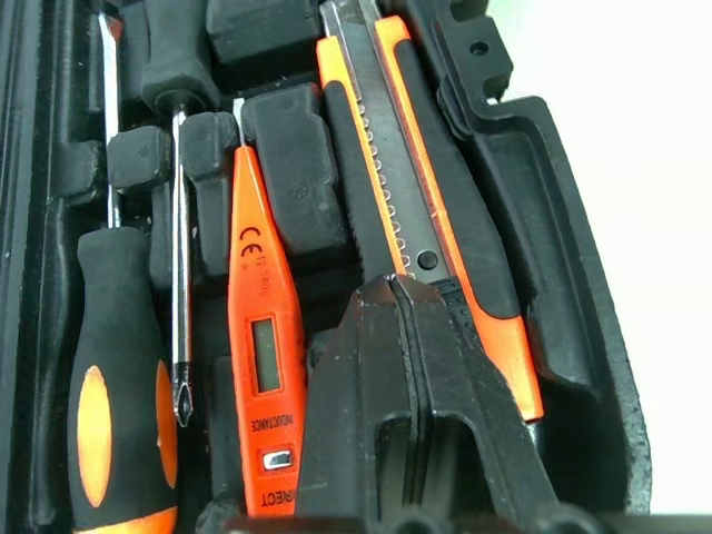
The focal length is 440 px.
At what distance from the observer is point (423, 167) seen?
0.112 m

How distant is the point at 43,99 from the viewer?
135mm

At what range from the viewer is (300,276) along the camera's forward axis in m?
0.118

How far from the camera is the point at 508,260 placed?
0.106m

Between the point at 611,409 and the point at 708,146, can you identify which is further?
the point at 708,146

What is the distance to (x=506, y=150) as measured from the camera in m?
0.107

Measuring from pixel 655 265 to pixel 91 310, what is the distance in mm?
146

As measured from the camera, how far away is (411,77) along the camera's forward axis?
122mm

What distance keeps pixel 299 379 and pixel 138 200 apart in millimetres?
71

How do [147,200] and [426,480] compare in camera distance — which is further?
[147,200]

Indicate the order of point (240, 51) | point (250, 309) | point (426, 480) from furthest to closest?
point (240, 51)
point (250, 309)
point (426, 480)

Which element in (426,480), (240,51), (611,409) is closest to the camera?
(426,480)

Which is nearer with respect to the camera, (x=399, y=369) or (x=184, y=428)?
(x=399, y=369)

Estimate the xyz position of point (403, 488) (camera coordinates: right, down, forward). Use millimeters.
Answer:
(7, 32, 63)

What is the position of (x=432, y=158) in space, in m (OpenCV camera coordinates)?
(0.020, -0.028, 0.113)

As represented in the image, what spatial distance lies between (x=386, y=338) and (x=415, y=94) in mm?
79

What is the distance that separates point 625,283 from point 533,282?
1.34 inches

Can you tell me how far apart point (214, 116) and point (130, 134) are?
0.086 ft

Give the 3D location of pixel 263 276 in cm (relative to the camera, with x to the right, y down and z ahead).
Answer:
(-2.3, 0.2, 10.8)

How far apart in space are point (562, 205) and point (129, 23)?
0.153 metres

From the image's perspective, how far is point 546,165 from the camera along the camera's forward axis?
103mm

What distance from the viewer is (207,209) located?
11.7 centimetres

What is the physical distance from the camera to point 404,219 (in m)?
0.112
